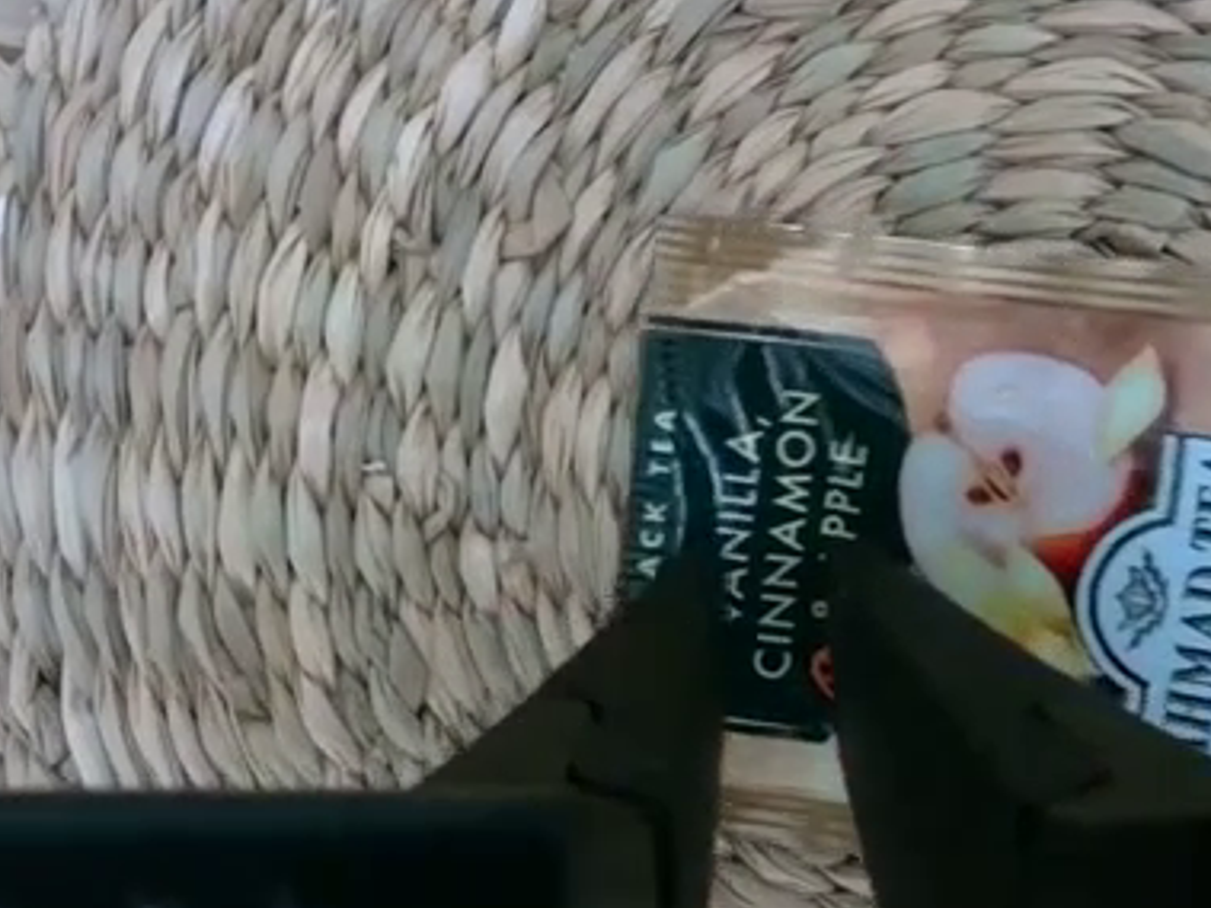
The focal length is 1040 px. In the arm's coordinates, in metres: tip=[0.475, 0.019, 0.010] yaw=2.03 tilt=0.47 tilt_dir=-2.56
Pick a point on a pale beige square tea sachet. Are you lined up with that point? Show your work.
Pale beige square tea sachet: pixel (1033, 535)
Where the gripper would land: (781, 595)
Error right in the image ≈ 0.028 m
Error up in the image ≈ 0.006 m
Image right, in the arm's axes = (cos(yaw), sin(yaw)) = (cos(2.03), sin(2.03)) = (-0.443, 0.896)
Image up, in the arm's axes = (-sin(yaw), cos(yaw)) = (-0.896, -0.443)
Move = error right * image right + error up * image up = 0.028 * (-0.443, 0.896) + 0.006 * (-0.896, -0.443) = (-0.018, 0.022) m
Target = tip + move = (0.475, 0.019) + (-0.018, 0.022) = (0.457, 0.041) m
Length of the move = sqrt((-0.018)^2 + 0.022^2) = 0.028 m
Lined up (within 0.02 m)? 0.028 >= 0.02, so no
